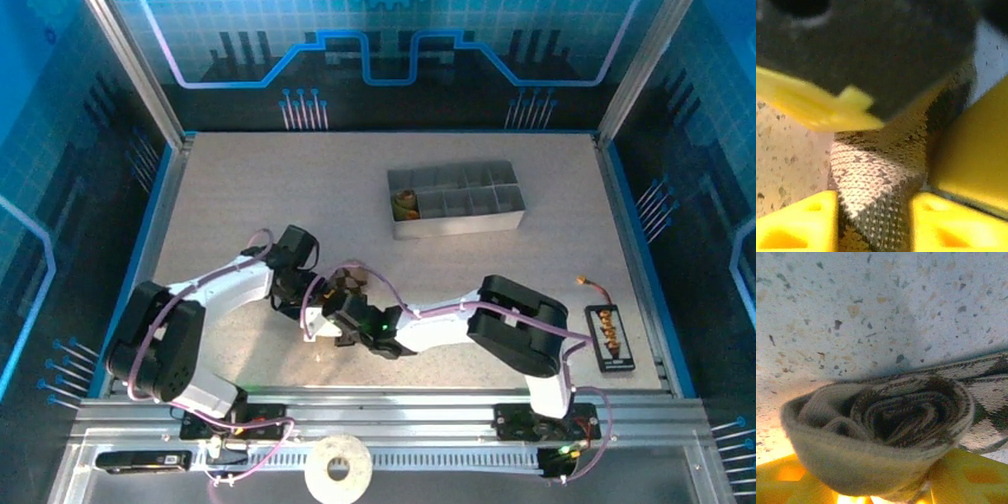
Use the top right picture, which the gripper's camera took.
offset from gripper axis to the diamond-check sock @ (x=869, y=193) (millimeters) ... left by 2, up by 10
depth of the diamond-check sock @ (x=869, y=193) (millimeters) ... 85
